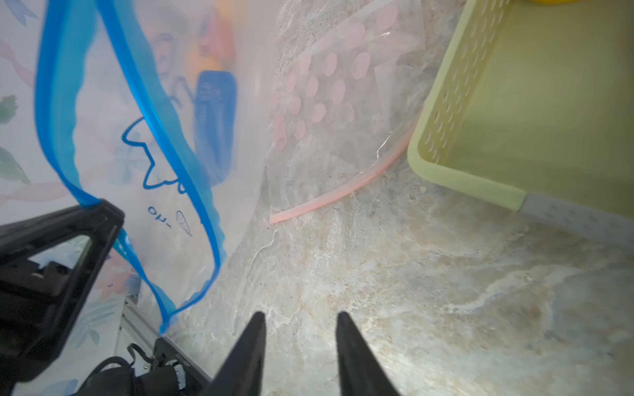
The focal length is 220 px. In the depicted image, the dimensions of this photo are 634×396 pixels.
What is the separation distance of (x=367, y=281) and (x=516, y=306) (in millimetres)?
119

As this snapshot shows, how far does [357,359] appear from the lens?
0.067 metres

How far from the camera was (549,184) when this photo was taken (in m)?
0.172

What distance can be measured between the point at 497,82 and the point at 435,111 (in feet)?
0.326

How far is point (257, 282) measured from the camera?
32.9 centimetres

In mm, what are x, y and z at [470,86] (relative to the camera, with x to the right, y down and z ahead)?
(148, -92, 196)

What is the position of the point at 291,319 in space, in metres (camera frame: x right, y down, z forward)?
(-0.014, 0.146, 0.286)

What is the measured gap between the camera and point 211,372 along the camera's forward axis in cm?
35.4

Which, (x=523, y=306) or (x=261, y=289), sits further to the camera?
(x=261, y=289)

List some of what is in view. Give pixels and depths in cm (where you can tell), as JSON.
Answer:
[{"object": "green basket", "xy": [456, 119], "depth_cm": 19.6}, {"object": "bag", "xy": [113, 113]}]

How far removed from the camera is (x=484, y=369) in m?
0.178

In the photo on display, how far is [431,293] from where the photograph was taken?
206mm

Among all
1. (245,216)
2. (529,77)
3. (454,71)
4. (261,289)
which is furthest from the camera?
(245,216)

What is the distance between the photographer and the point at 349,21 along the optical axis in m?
0.298

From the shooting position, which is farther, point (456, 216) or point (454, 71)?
point (456, 216)

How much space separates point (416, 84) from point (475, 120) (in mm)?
71

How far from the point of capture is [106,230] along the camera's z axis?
11.8 centimetres
